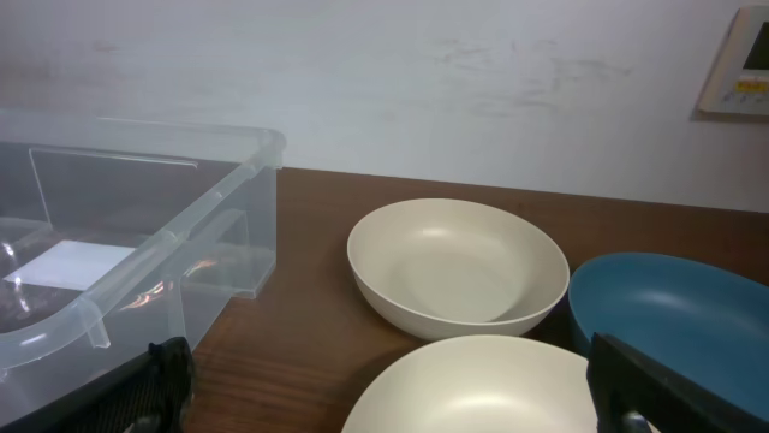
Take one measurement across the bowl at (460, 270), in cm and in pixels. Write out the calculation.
True span ≈ 19.5 cm
Opposite edges: (355, 273), (566, 261)
Apparent span = √((566 - 355)² + (273 - 261)²) = 211 px
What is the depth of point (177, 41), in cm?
58.6
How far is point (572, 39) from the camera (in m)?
0.506
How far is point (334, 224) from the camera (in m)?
0.489
